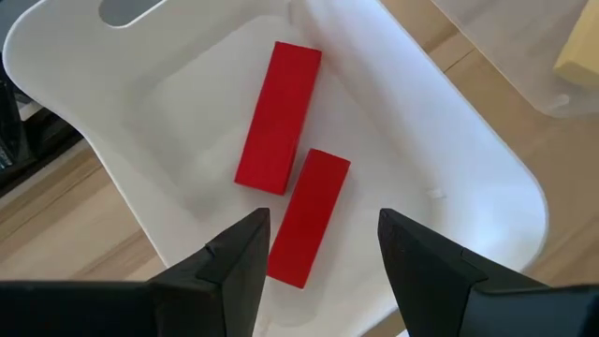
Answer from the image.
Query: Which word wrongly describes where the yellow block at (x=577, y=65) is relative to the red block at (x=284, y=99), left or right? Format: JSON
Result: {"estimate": "left"}
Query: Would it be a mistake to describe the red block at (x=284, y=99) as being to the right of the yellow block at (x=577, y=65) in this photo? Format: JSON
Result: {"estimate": "yes"}
